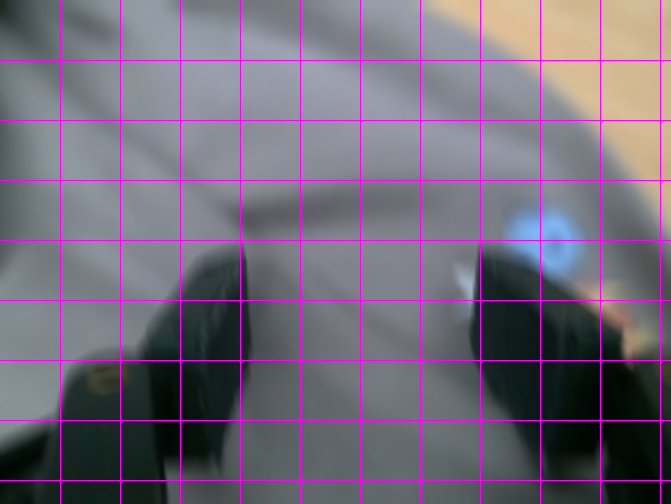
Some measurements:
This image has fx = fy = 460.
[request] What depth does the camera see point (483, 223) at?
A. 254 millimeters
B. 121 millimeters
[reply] B
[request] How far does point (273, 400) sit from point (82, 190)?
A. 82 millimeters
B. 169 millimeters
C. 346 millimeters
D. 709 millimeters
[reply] A
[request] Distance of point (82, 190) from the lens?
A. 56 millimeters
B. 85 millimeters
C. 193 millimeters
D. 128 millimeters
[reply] D
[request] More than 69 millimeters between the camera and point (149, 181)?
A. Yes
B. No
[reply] A
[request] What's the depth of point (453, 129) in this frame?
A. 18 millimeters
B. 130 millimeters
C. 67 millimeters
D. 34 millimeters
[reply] B
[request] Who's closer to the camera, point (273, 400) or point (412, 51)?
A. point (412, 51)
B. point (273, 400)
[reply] B
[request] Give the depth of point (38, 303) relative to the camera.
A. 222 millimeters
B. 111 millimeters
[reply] B
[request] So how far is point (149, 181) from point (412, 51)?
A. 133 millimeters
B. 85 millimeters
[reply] B
